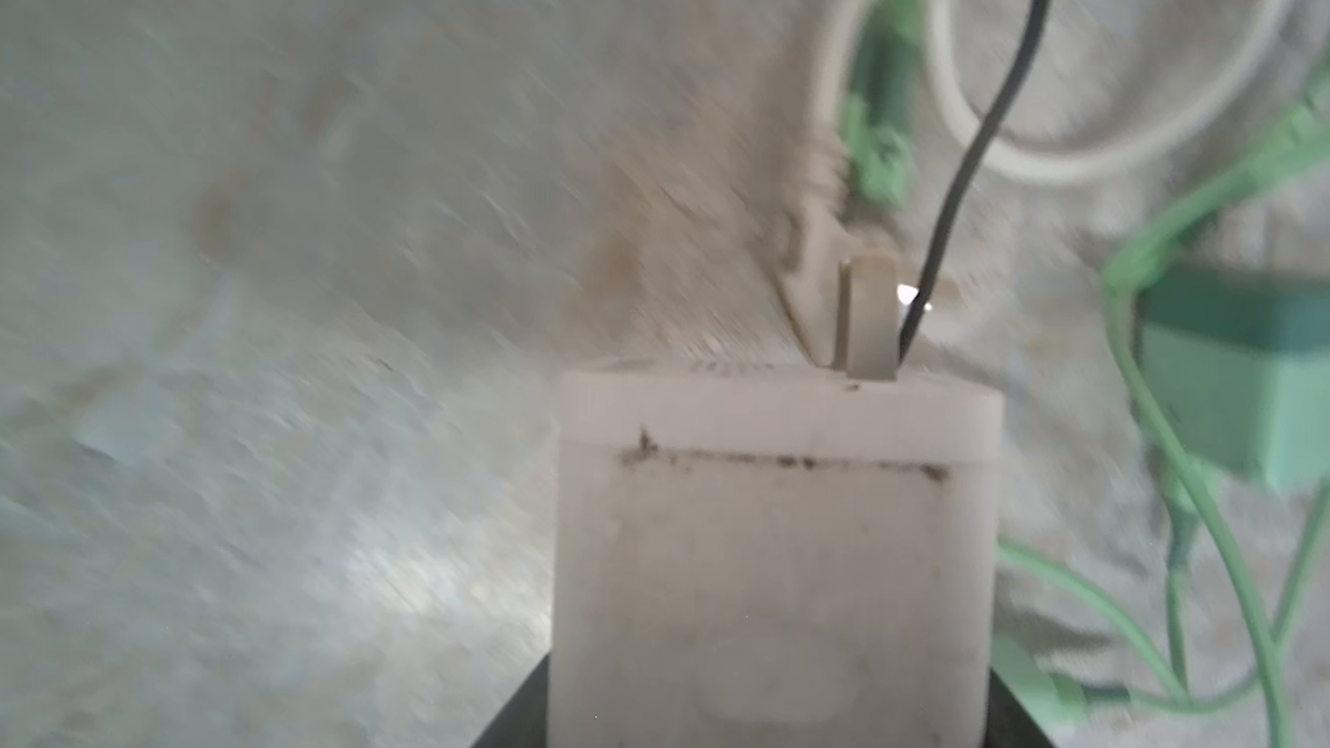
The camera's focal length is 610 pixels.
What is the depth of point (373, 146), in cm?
12.2
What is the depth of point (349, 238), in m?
0.12
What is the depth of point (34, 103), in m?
0.11
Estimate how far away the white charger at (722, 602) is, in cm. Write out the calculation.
True span ≈ 4.9 cm
Edge pixels: (554, 597), (992, 611)
Apparent span = √((992 - 554)² + (611 - 597)²) = 438 px
Depth = focal length × true span / apparent span = 610 × 4.9 / 438 = 6.8 cm
